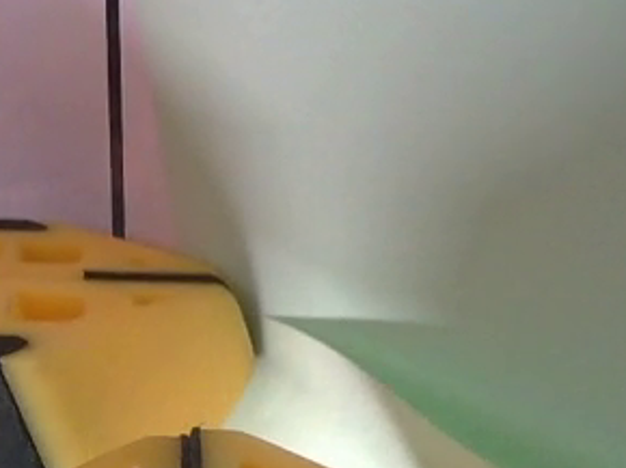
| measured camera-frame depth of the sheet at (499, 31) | 0.10 meters. |
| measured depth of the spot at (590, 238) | 0.10 meters. |
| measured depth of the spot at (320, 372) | 0.13 meters. |
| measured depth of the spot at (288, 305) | 0.13 meters. |
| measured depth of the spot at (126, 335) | 0.11 meters. |
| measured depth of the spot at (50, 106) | 0.16 meters. |
